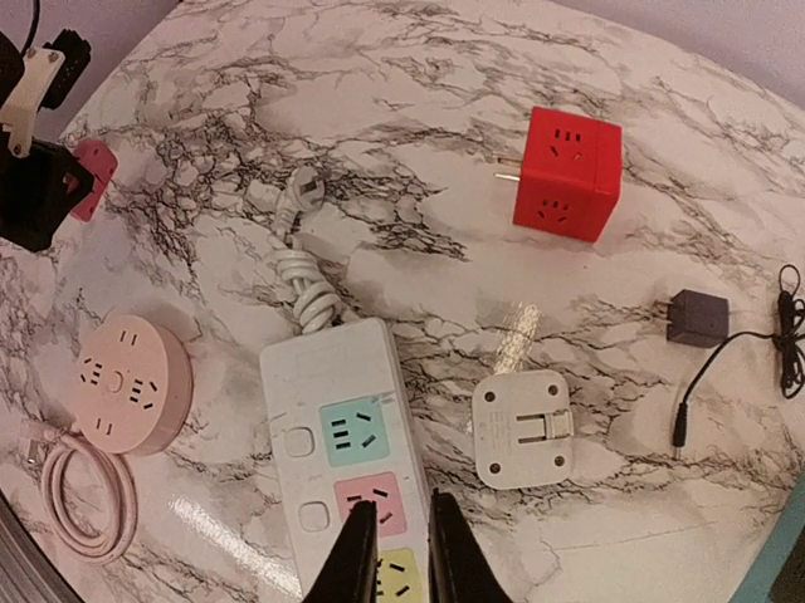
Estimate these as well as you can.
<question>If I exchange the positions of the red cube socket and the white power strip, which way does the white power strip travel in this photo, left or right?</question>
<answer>right</answer>
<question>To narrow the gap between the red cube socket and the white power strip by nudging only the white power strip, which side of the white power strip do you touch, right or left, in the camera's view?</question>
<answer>left</answer>
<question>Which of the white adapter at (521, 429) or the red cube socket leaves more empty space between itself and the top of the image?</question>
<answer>the white adapter</answer>
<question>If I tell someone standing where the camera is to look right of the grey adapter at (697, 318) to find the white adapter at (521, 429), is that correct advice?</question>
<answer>no</answer>
